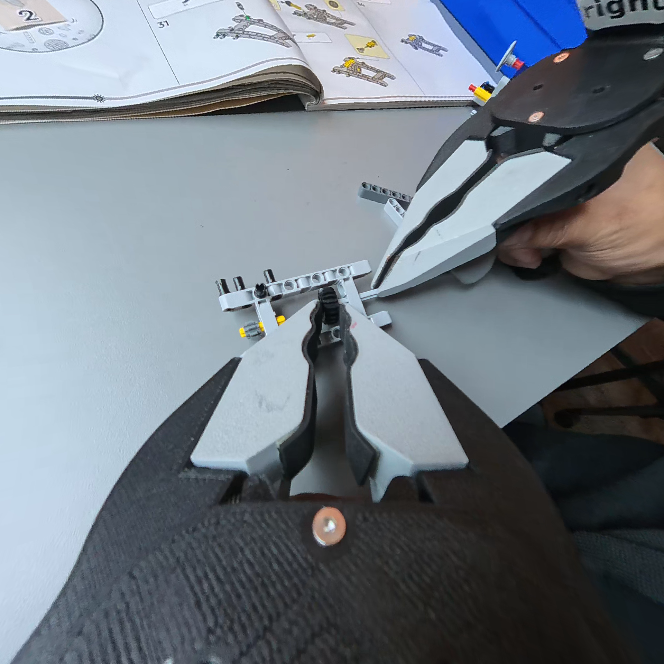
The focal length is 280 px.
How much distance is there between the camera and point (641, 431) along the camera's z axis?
1119 mm

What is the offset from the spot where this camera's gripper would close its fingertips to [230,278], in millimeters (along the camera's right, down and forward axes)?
(-57, -15, 6)

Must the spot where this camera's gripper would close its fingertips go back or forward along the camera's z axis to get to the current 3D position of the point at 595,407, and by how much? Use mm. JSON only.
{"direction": "forward", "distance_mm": 879}

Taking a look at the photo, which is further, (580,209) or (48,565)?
(580,209)

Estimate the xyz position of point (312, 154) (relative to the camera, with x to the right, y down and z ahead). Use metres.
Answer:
(-0.015, -0.137, 0.214)

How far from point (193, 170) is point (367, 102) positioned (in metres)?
0.173

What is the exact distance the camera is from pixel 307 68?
0.673 feet

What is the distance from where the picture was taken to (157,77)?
0.185m

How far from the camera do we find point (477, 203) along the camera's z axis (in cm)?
13.9

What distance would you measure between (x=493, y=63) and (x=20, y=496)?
59.8cm

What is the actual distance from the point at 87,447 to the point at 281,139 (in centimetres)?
22.4

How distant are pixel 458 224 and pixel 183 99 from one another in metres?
0.198

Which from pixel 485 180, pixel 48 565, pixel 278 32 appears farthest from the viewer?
pixel 278 32

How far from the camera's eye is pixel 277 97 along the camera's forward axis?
211mm

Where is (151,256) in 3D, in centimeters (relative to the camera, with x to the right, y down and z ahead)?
(-9.8, -4.1, 15.1)

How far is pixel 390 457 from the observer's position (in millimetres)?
65

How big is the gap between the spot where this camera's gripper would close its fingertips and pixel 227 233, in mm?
79

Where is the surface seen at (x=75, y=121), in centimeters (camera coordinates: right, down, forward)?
(-15.5, -12.7, 16.9)

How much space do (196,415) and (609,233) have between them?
0.218 meters

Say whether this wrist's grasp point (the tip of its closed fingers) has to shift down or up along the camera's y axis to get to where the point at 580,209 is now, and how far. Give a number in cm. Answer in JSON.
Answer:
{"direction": "up", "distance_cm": 5.1}

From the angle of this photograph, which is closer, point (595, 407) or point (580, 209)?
point (580, 209)

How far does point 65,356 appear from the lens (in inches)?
4.85

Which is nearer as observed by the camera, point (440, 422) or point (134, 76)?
point (440, 422)

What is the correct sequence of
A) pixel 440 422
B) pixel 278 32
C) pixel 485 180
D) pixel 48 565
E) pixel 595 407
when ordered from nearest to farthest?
pixel 440 422, pixel 48 565, pixel 485 180, pixel 278 32, pixel 595 407

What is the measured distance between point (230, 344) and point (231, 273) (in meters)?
0.043

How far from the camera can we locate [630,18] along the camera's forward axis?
122 millimetres

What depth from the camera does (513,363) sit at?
190 millimetres
